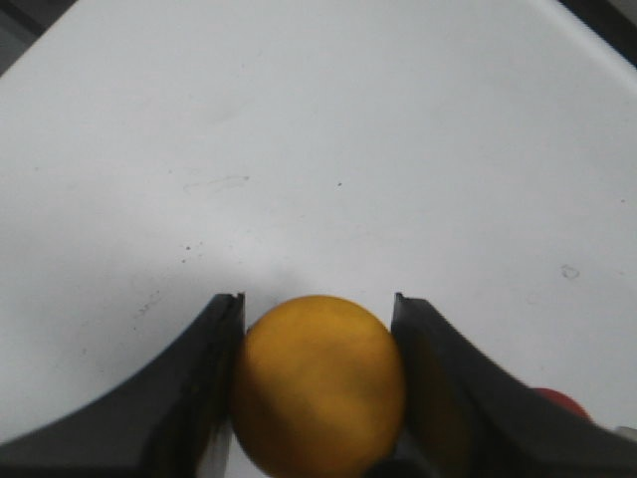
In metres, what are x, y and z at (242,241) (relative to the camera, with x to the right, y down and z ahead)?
(-0.030, 0.010, 0.190)

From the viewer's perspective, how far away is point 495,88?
9.38 inches

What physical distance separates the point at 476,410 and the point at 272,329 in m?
0.05

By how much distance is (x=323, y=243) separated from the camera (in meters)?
0.20

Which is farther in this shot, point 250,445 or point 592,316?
point 592,316

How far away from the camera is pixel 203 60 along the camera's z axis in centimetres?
19.9

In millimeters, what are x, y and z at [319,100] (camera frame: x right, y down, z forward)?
(0, -50, 211)

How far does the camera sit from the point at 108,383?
17.0cm

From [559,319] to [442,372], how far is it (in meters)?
0.16

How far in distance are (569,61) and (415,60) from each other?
0.292 feet

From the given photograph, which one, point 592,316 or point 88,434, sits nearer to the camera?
point 88,434

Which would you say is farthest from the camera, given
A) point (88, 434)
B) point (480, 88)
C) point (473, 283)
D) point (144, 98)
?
point (480, 88)

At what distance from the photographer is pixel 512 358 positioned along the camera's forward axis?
0.21 m

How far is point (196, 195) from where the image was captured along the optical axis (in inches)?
7.43

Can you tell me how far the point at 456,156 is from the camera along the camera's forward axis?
0.737ft

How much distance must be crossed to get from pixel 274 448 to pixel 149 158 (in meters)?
0.12

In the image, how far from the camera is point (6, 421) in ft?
0.52

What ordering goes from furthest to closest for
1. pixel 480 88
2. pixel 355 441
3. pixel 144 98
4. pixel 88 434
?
pixel 480 88, pixel 144 98, pixel 355 441, pixel 88 434

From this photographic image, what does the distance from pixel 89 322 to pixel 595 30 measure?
0.917 ft

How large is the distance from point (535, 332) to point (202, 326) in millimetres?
168

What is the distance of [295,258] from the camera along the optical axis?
19.5 cm

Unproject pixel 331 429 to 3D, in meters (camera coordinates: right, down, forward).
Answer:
(0.003, 0.043, 0.099)

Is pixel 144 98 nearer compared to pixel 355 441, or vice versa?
pixel 355 441
